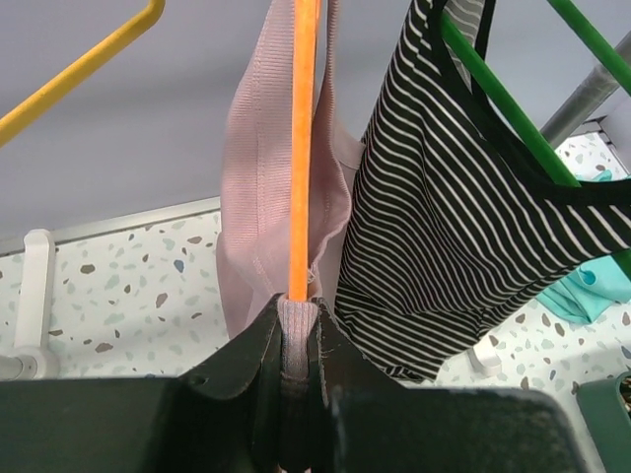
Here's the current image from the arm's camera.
what's the real distance the surface at (24, 321) to the surface at (570, 85)
Options: 87 cm | 139 cm
Answer: 87 cm
Going by depth from the camera, is the surface at (404, 394) the nearer one relative to the surface at (204, 225)?
Options: No | Yes
Answer: Yes
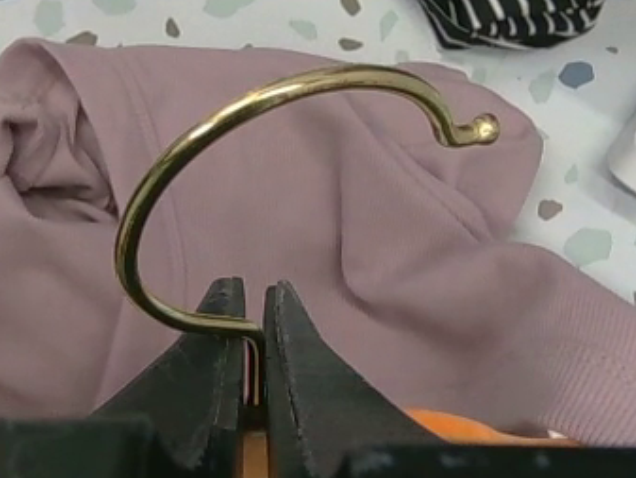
what's the real distance the surface at (446, 231) to the surface at (63, 91)
Options: 67 cm | 16 cm | 32 cm
Answer: 16 cm
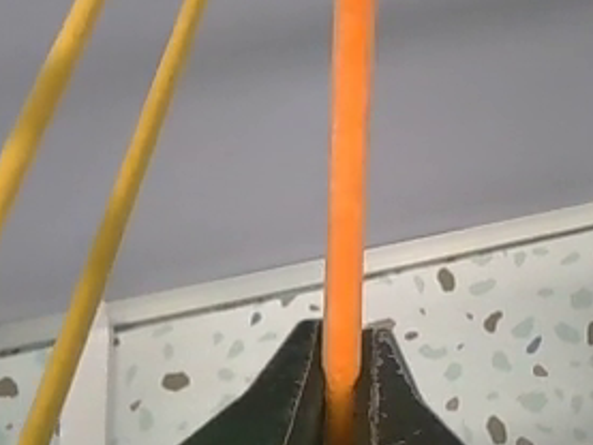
what's the real distance the surface at (245, 155) to the surface at (90, 234)
Options: 46 cm | 23 cm | 12 cm
Answer: 12 cm
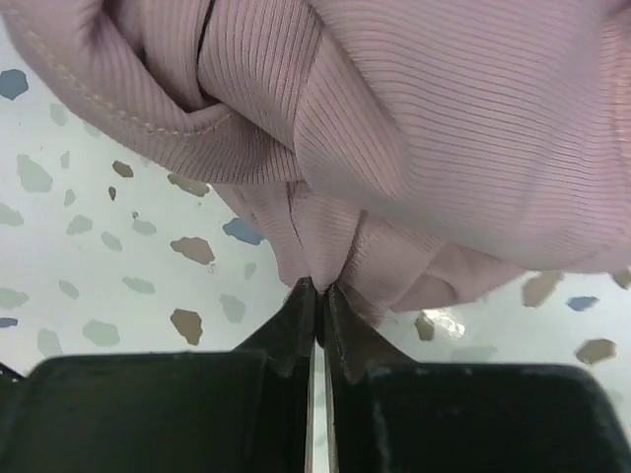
what's the real distance the surface at (371, 241) to the surface at (113, 49)
Options: 5 cm | 9 cm | 7 cm | 13 cm
Answer: 9 cm
